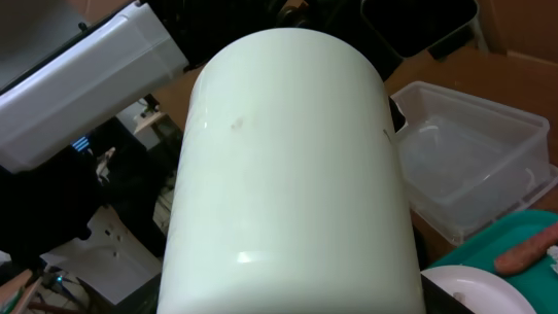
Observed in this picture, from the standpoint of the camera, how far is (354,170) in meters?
0.075

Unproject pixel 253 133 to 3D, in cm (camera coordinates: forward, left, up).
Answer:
(7.7, 0.6, 0.5)

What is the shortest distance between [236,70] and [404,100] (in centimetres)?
67.1

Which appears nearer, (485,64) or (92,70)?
(92,70)

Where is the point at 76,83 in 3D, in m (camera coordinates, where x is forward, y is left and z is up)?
(0.249, 0.148, 0.054)

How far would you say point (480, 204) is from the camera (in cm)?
44.4

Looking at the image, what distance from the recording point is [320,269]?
6.0cm

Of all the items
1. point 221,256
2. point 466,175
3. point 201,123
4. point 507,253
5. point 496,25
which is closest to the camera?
point 221,256

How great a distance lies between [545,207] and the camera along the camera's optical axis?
1.469ft

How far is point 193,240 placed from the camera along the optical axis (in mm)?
70

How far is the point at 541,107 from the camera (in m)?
0.593

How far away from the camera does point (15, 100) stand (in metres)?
0.252

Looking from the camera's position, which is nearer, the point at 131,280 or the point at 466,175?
the point at 131,280

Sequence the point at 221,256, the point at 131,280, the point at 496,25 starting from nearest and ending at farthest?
the point at 221,256
the point at 131,280
the point at 496,25

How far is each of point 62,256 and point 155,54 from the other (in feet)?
0.749

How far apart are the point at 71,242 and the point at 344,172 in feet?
1.090

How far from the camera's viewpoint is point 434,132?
27.28 inches

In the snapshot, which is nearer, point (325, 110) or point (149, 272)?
point (325, 110)

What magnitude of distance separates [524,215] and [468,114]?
21.5cm

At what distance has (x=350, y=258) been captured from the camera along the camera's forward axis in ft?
0.204

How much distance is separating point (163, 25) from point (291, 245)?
0.701ft

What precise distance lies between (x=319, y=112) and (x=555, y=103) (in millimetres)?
702

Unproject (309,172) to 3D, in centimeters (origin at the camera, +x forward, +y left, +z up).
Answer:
(7.1, -0.7, -0.3)
